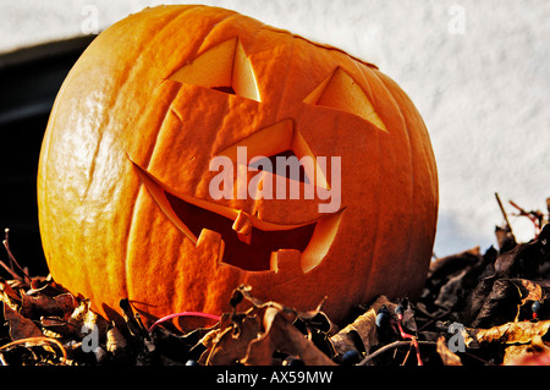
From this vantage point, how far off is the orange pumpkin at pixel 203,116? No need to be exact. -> 51 cm
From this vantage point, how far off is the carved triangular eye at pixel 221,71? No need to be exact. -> 54 cm
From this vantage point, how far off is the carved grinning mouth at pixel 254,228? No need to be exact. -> 52 cm
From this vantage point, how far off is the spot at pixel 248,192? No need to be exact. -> 50 cm
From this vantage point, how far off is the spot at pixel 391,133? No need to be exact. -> 56 cm
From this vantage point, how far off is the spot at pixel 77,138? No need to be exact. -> 53 cm
